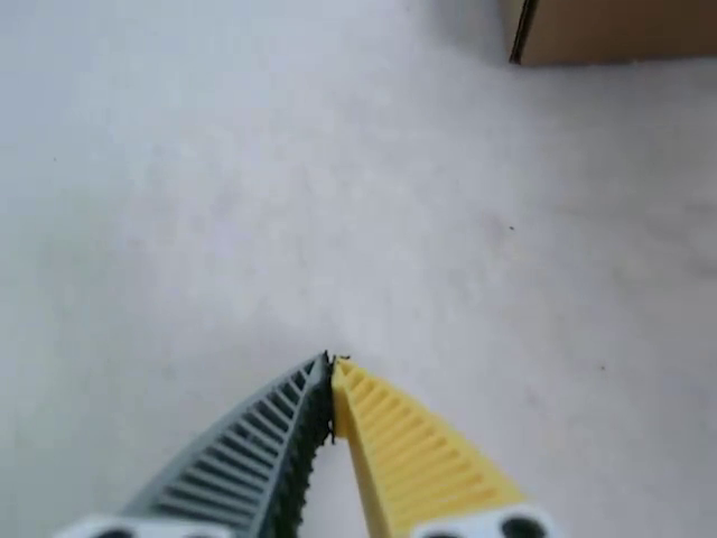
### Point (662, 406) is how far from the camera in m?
0.154

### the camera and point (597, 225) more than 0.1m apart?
Yep

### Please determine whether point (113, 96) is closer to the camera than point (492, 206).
Nope

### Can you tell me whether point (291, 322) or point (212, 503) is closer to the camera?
point (212, 503)

